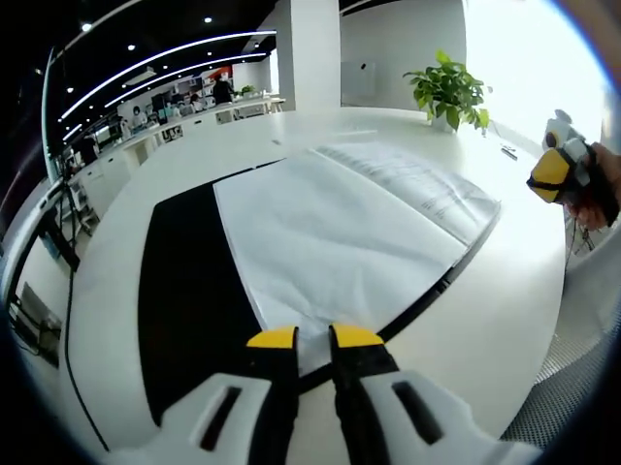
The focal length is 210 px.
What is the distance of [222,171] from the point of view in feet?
1.085

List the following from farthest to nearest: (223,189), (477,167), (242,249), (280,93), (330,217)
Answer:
(280,93) → (477,167) → (223,189) → (330,217) → (242,249)

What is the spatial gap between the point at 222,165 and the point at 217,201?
153 millimetres

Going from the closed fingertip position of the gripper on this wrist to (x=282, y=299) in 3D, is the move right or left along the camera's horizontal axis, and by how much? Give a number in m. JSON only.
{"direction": "left", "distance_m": 0.025}

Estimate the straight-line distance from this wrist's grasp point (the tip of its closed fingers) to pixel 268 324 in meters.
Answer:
0.036

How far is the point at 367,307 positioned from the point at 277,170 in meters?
0.246

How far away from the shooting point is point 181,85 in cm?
303.0

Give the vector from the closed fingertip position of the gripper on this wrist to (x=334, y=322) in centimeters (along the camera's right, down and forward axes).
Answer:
(1.0, 0.1, 1.0)

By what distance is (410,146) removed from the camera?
0.414 meters

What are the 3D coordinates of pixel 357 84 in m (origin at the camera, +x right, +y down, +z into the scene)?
(0.741, -2.468, 2.711)

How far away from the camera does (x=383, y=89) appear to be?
2.378m

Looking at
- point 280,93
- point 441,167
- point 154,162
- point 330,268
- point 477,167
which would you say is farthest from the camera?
point 280,93

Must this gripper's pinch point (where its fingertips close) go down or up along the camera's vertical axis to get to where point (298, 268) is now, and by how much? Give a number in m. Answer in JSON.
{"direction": "up", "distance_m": 0.029}

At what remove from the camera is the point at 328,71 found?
88.60 inches

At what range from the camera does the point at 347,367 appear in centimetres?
6.9

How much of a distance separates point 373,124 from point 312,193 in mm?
527

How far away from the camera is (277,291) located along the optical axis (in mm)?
146

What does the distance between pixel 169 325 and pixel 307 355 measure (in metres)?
0.111

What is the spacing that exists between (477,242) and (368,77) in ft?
11.260

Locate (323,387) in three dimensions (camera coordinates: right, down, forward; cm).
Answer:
(0.6, 9.1, 9.5)

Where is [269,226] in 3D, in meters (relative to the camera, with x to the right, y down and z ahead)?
(-0.044, -0.006, 0.203)

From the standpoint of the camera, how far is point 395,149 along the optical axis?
374 millimetres

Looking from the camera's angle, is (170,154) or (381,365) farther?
(170,154)

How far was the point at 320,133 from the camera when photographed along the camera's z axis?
1.636 ft

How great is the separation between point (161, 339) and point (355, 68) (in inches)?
150.05

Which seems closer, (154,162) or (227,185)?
(227,185)

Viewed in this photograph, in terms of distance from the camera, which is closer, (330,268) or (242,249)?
(330,268)
